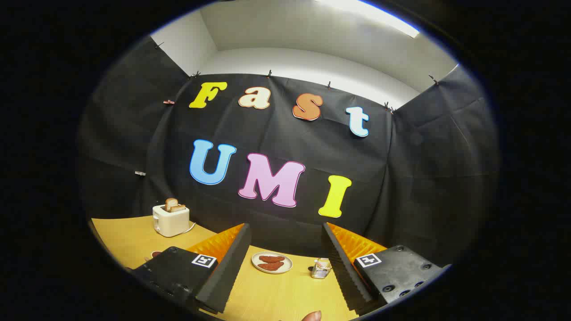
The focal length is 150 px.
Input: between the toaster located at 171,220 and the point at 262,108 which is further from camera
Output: the point at 262,108
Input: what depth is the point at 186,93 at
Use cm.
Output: 90.9 centimetres
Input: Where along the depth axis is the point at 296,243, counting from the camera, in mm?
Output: 770 millimetres
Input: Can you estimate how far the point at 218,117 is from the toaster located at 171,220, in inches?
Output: 31.2 inches
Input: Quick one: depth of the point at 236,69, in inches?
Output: 40.2 inches
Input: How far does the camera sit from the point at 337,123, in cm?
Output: 89.9 centimetres
